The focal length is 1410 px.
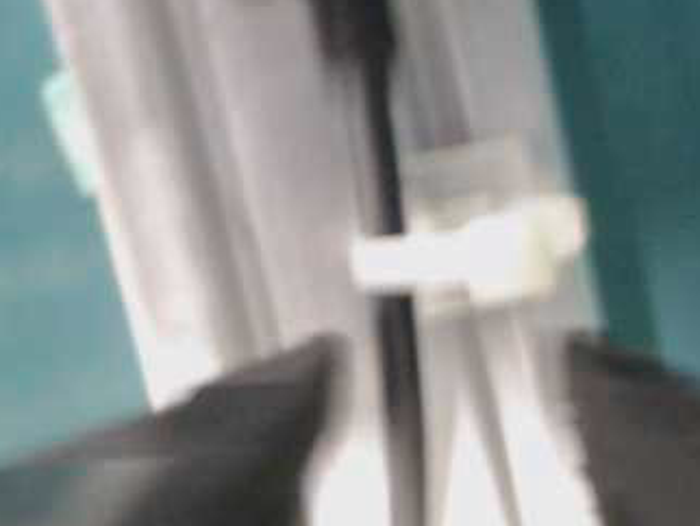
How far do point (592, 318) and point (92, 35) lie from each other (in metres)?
0.07

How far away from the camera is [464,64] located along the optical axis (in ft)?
0.60

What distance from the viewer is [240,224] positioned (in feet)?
0.61

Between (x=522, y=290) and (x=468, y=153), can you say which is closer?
(x=522, y=290)

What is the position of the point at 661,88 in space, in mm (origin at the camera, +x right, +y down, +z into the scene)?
(46, -26, 207)

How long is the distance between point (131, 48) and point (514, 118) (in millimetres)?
50

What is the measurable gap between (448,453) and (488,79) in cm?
5.1

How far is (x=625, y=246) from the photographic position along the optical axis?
210 mm

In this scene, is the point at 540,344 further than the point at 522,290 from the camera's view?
Yes

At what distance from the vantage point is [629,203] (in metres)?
0.21

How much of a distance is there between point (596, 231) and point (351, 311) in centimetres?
4.4

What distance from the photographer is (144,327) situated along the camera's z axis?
0.621 feet

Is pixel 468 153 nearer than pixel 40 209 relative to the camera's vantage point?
Yes

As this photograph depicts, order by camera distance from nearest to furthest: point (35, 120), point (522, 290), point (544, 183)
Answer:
point (522, 290)
point (544, 183)
point (35, 120)

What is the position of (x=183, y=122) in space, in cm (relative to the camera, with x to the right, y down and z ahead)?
(-2.1, -1.8, 18.5)

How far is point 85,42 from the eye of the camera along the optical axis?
0.603 ft

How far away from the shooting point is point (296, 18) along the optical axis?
18.2cm

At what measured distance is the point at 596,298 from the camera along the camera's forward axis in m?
0.21

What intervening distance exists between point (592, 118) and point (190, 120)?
0.200ft

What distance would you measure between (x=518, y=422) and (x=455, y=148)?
0.128ft

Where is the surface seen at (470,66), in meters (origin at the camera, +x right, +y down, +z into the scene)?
(0.015, -0.025, 0.182)

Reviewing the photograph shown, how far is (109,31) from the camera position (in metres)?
0.18

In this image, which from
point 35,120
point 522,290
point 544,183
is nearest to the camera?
point 522,290
